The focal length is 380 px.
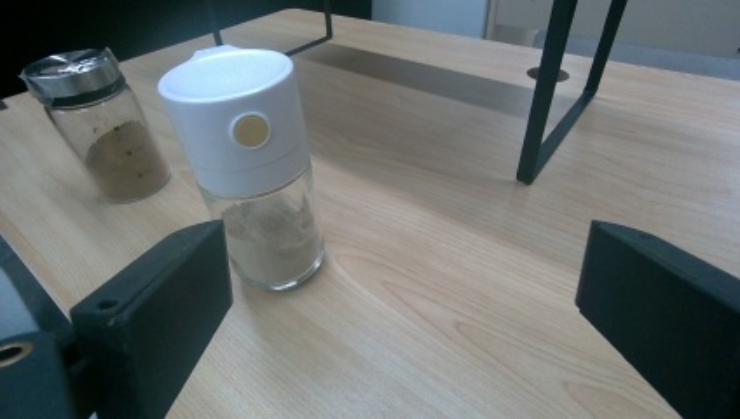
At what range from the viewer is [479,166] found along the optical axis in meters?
0.38

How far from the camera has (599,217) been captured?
31.7cm

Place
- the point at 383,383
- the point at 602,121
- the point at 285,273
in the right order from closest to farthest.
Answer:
the point at 383,383, the point at 285,273, the point at 602,121

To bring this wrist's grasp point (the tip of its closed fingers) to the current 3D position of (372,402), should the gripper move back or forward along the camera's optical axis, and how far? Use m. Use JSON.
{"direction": "forward", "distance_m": 0.102}

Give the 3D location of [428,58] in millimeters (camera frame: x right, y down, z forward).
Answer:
(95, -244, 614)

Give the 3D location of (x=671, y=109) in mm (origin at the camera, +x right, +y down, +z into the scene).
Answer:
(359, -119, 448)

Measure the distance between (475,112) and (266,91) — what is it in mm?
344

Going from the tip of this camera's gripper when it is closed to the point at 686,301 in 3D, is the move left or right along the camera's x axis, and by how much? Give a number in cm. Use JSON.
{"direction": "right", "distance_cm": 4.8}

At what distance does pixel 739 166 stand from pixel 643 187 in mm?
104

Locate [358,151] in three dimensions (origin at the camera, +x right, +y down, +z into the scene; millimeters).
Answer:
(-12, -63, 415)

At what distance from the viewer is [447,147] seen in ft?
1.35

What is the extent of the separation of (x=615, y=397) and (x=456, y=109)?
0.35 metres

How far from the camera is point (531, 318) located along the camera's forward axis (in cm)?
25.0

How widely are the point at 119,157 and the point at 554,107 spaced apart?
477 mm

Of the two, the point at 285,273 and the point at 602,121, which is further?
the point at 602,121

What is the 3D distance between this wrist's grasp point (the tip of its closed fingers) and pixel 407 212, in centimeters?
22.4

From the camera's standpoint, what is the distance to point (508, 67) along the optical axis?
570mm

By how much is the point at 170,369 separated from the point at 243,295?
8.57 inches

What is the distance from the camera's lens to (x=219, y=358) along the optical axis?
0.24m

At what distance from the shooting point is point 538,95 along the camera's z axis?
0.29 meters

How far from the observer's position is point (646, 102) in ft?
1.52

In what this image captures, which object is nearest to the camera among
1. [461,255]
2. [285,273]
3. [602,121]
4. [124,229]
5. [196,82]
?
[196,82]

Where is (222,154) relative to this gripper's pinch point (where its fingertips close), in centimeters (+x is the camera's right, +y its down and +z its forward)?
(-8.3, -3.4, 7.9)

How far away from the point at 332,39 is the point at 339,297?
0.59 metres

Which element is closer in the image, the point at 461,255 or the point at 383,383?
the point at 383,383

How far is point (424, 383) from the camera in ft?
0.73

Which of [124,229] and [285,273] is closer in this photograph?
[285,273]
